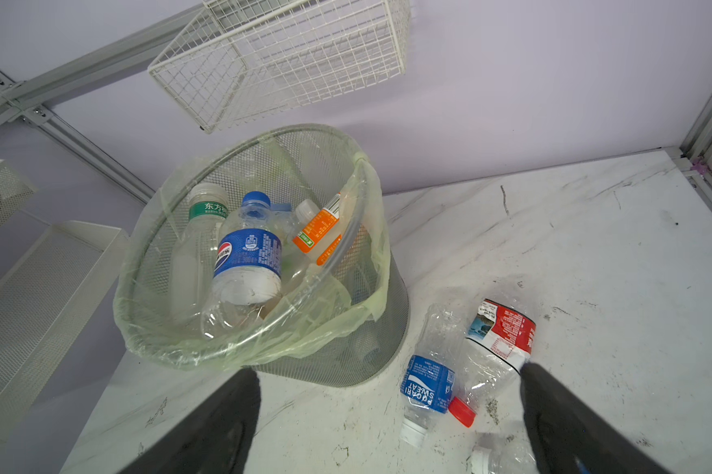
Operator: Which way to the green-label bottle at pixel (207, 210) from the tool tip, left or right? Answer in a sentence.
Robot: To grasp the green-label bottle at pixel (207, 210), the jaws have to slide left.
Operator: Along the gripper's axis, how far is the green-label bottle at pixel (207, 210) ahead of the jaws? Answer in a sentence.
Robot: Measured along the approach axis, the fingertips are short of the green-label bottle at pixel (207, 210) by 22.2 centimeters.
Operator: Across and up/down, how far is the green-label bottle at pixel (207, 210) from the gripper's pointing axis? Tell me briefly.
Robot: It's 20.6 centimeters left and 3.8 centimeters down.
